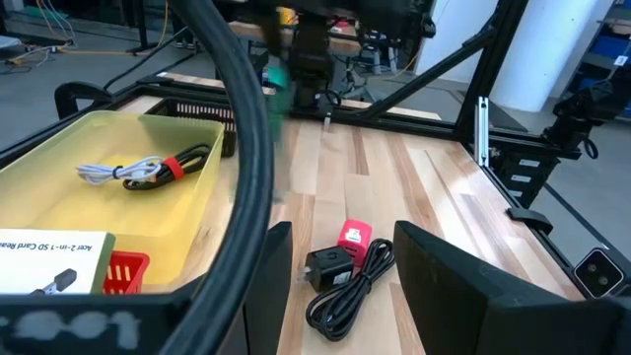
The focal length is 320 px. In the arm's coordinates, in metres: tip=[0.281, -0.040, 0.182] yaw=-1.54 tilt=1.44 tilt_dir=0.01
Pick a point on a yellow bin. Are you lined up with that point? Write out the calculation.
Yellow bin: pixel (49, 201)
Spot straight below the gripper: below the image
Error right in the image ≈ -0.297 m
Error up in the image ≈ 0.222 m
Image right, in the arm's axes = (cos(yaw), sin(yaw)) = (cos(-1.54), sin(-1.54)) = (0.031, -1.000)
Image up, in the arm's axes = (-sin(yaw), cos(yaw)) = (1.000, 0.031)
Move = error right × image right + error up × image up = -0.297 × (0.031, -1.000) + 0.222 × (1.000, 0.031) = (0.213, 0.304) m
New position = tip + move = (0.281, -0.040) + (0.213, 0.304) = (0.494, 0.264) m
Length of the move = √(0.213² + 0.304²) = 0.371 m
Lined up (within 0.02 m)? 0.371 ≥ 0.02, so no
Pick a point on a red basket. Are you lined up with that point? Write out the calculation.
Red basket: pixel (128, 262)
Spot straight below the gripper: below the image
Error right in the image ≈ -0.141 m
Error up in the image ≈ 0.102 m
Image right, in the arm's axes = (cos(yaw), sin(yaw)) = (cos(-1.54), sin(-1.54)) = (0.031, -1.000)
Image up, in the arm's axes = (-sin(yaw), cos(yaw)) = (1.000, 0.031)
Move = error right × image right + error up × image up = -0.141 × (0.031, -1.000) + 0.102 × (1.000, 0.031) = (0.098, 0.144) m
New position = tip + move = (0.281, -0.040) + (0.098, 0.144) = (0.379, 0.104) m
Length of the move = √(0.098² + 0.144²) = 0.174 m
Lined up (within 0.02 m)? 0.174 ≥ 0.02, so no
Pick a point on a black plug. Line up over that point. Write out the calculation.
Black plug: pixel (329, 261)
Spot straight below the gripper: below the image
Error right in the image ≈ 0.025 m
Error up in the image ≈ 0.152 m
Image right, in the arm's axes = (cos(yaw), sin(yaw)) = (cos(-1.54), sin(-1.54)) = (0.031, -1.000)
Image up, in the arm's axes = (-sin(yaw), cos(yaw)) = (1.000, 0.031)
Move = error right × image right + error up × image up = 0.025 × (0.031, -1.000) + 0.152 × (1.000, 0.031) = (0.153, -0.020) m
New position = tip + move = (0.281, -0.040) + (0.153, -0.020) = (0.434, -0.060) m
Length of the move = √(0.153² + (-0.020)²) = 0.154 m
Lined up before the move (within 0.02 m)? 0.154 ≥ 0.02, so no
